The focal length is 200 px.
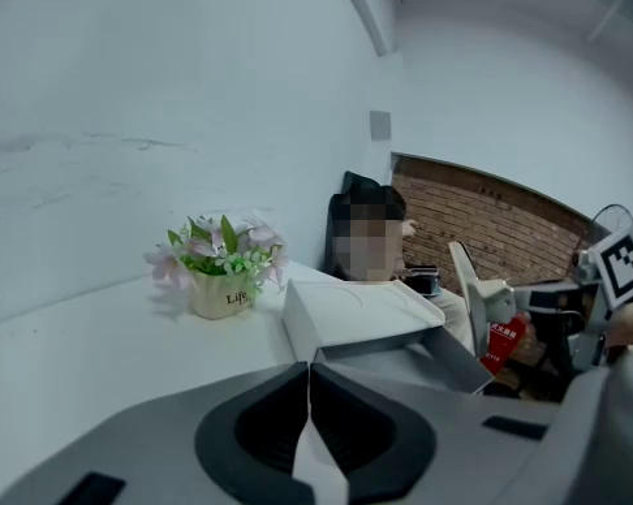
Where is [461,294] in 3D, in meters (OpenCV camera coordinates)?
(1.230, 0.340, 1.431)

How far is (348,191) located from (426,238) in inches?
33.27

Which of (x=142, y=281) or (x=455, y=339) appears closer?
(x=455, y=339)

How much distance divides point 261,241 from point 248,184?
0.368m

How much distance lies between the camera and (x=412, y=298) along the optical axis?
1.176 feet

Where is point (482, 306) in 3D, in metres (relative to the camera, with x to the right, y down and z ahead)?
(0.224, 0.069, 0.214)

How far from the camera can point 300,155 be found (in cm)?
74.3

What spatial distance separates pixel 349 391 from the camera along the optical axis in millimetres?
69

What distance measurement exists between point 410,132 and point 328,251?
3.659 ft

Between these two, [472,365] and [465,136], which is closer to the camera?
[472,365]

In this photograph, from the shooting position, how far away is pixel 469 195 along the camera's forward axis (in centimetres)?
131.0

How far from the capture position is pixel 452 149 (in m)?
1.191

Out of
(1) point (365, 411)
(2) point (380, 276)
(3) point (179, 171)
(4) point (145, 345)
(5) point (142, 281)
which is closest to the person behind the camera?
(1) point (365, 411)

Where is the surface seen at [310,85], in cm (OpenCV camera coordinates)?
(-1.7, -67.2, 66.0)

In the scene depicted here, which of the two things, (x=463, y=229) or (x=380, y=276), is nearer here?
(x=380, y=276)

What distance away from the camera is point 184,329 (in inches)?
10.08

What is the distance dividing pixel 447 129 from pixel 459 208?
0.608 meters

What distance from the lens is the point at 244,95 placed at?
445 mm

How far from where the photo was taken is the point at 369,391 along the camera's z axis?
6.7 centimetres

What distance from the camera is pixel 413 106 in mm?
1241

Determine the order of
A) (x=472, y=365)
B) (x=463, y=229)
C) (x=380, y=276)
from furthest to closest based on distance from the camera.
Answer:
1. (x=463, y=229)
2. (x=380, y=276)
3. (x=472, y=365)

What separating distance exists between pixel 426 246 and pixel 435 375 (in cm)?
149.6

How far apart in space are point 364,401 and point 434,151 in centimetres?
167.5
